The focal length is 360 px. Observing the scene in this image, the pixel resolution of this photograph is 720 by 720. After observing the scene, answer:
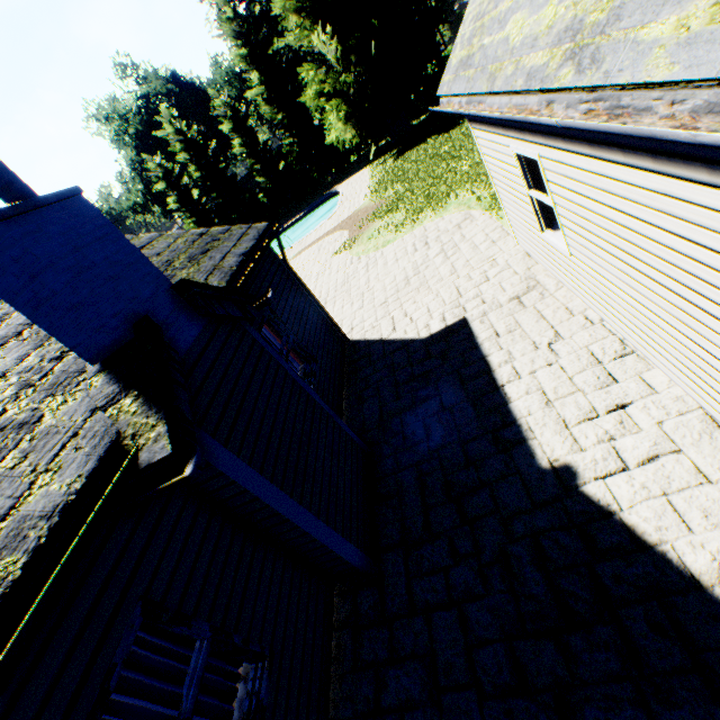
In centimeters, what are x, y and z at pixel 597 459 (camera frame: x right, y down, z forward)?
(271, 113, 410)

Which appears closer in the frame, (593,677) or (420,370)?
(593,677)

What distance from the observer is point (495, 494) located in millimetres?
4488

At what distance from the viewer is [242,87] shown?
42094 mm

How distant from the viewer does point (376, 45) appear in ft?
72.3

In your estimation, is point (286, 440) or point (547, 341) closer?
point (286, 440)

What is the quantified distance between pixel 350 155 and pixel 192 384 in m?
41.9

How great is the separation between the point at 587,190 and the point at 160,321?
461 centimetres

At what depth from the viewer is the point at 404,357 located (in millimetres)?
7703

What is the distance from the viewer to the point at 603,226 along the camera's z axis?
12.8 feet

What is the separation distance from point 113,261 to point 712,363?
18.3 ft

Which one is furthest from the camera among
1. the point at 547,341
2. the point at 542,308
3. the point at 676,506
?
the point at 542,308

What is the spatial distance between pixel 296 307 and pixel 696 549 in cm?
710

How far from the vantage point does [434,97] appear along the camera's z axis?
125 ft

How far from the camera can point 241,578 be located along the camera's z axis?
145 inches

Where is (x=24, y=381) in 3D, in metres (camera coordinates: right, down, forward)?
(-3.17, 0.21, 3.40)

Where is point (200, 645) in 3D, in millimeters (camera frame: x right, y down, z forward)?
(-1523, 2728, 3443)

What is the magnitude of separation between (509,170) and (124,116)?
58.6m

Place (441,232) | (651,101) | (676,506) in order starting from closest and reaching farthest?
(651,101) → (676,506) → (441,232)

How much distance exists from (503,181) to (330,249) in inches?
477

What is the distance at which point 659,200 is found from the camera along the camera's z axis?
110 inches

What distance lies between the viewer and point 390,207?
16828mm
